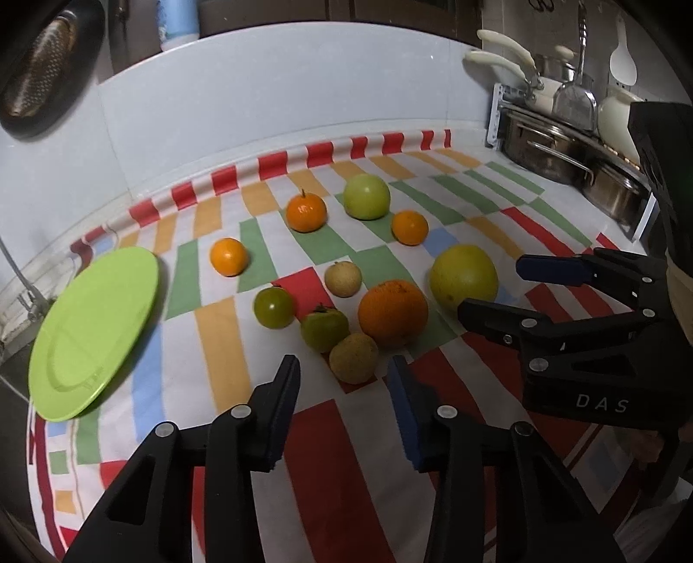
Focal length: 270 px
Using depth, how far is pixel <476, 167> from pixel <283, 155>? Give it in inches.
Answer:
Just about 12 in.
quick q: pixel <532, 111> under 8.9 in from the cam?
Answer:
No
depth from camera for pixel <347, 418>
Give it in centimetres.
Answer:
14 cm from the camera.
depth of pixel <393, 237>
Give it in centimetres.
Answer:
About 24 cm from the camera.
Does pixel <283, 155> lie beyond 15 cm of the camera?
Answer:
Yes
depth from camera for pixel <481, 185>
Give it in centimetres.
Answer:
33 cm from the camera.
